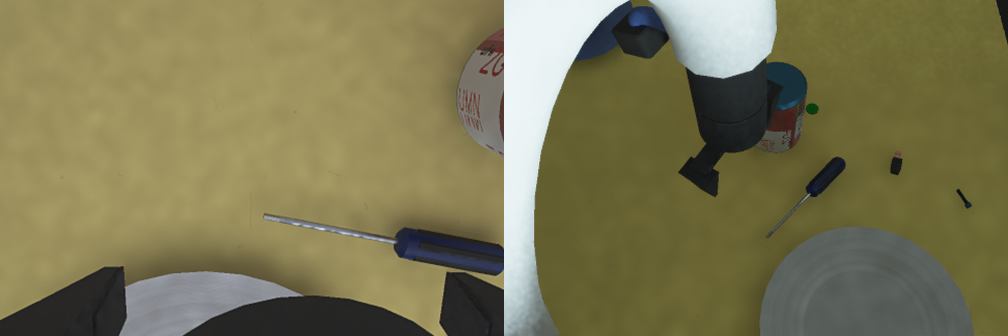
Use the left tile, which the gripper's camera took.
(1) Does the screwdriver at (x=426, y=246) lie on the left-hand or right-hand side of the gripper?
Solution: right
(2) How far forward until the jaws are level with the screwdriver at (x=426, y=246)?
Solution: 155 mm
